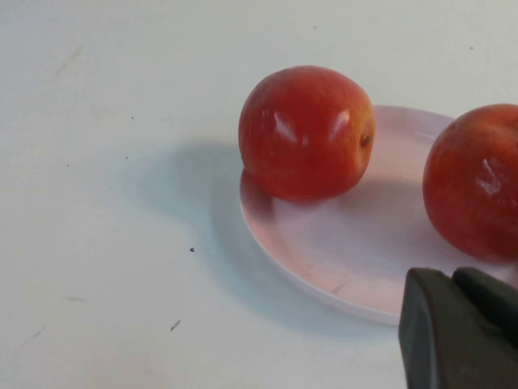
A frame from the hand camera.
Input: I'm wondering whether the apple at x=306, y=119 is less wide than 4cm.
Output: No
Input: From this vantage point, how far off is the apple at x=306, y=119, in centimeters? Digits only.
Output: 24.9
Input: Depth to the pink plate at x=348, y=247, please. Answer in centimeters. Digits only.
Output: 27.7
